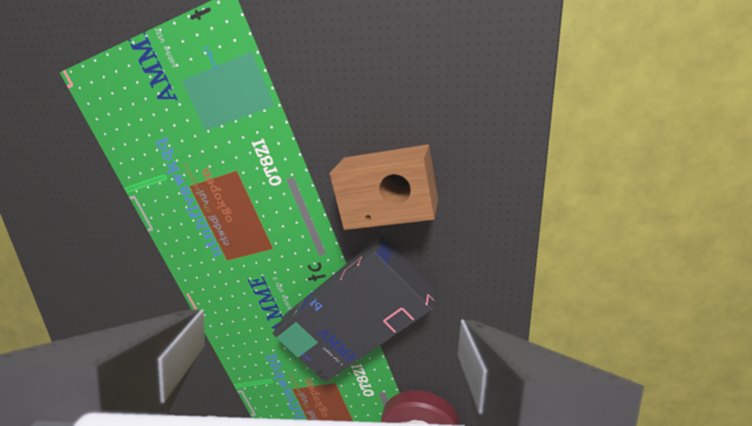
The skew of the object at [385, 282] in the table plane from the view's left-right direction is 45 deg.
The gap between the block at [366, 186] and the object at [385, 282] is 2.9 centimeters.
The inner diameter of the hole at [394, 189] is 2.6 centimeters.
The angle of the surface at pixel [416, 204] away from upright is 90 deg.
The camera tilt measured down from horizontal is 65 deg.
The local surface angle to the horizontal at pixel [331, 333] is 0 deg.
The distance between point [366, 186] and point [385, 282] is 9.9 centimeters.
